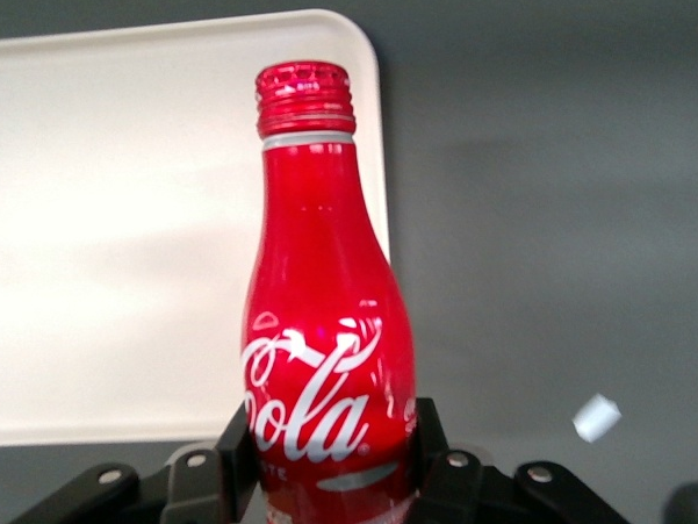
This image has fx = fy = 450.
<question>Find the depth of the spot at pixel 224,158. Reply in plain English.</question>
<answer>From the viewpoint of this photo, the spot at pixel 224,158 is 29.1 centimeters away.</answer>
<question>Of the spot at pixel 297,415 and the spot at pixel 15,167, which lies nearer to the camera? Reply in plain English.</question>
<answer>Measured from the camera, the closer of the spot at pixel 297,415 and the spot at pixel 15,167 is the spot at pixel 297,415.</answer>
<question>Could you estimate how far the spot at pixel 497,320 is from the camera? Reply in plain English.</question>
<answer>Looking through the camera, the spot at pixel 497,320 is about 29.9 centimeters away.</answer>
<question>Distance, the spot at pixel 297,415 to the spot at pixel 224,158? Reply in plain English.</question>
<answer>From the spot at pixel 297,415 to the spot at pixel 224,158 it is 22.3 centimeters.</answer>
